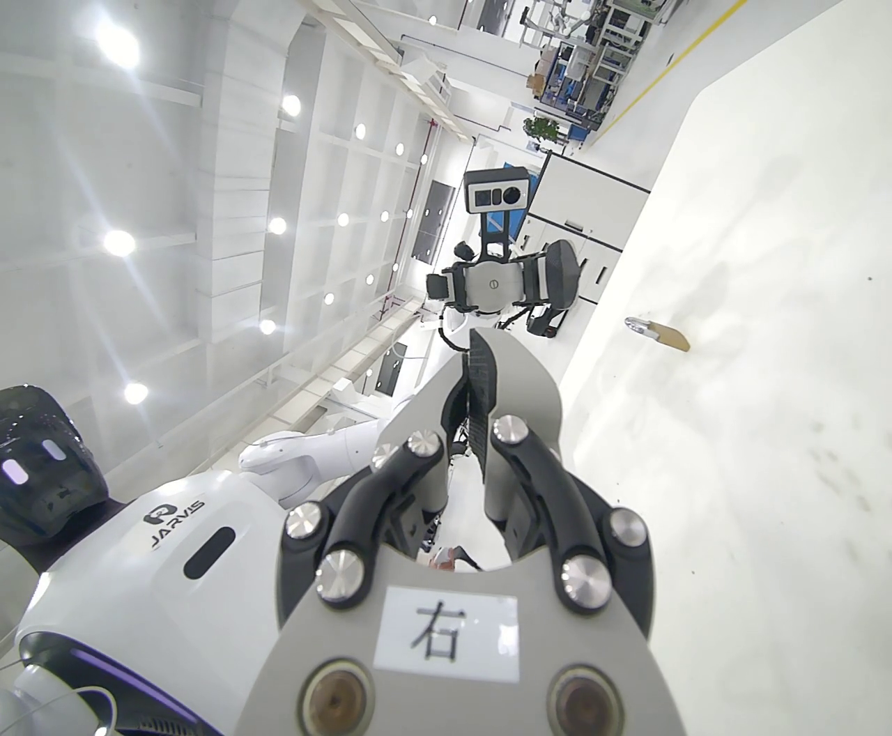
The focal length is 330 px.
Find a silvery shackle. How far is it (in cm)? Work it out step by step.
Pixel: (638, 325)
Edges: (625, 320), (657, 333)
Apparent size = sqrt((657 - 625)**2 + (333 - 320)**2) = 35 px
True size ~ 3.6 cm
Depth = focal length * true size / apparent size = 330 * 3.6 / 35 = 33.9 cm
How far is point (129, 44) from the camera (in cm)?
186.0
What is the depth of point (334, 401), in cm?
580.9
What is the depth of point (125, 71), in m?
1.92
